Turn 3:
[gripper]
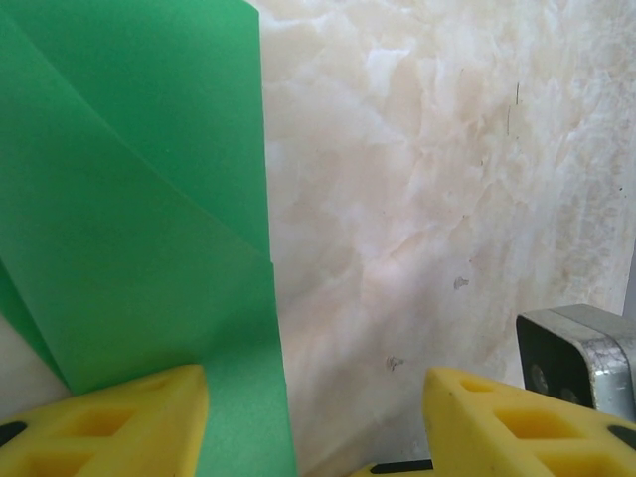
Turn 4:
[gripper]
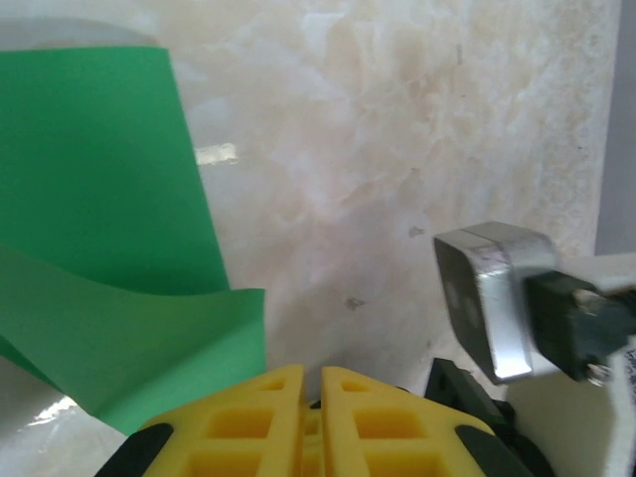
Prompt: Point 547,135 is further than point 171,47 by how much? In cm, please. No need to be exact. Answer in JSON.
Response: {"result_cm": 22}

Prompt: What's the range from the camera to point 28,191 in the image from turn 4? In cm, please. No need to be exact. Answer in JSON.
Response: {"result_cm": 8}

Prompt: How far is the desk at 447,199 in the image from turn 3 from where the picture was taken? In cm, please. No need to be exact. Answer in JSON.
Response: {"result_cm": 16}

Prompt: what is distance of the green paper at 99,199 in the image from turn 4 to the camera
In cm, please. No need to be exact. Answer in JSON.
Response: {"result_cm": 9}

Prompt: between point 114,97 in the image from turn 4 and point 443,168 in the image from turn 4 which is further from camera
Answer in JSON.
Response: {"result": "point 443,168 in the image from turn 4"}

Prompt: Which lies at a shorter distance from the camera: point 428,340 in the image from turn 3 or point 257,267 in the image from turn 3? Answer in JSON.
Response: {"result": "point 257,267 in the image from turn 3"}

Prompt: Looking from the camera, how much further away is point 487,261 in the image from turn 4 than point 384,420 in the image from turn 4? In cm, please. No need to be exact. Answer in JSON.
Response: {"result_cm": 3}

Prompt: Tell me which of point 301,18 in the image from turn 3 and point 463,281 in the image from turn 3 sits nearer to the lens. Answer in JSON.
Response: {"result": "point 301,18 in the image from turn 3"}

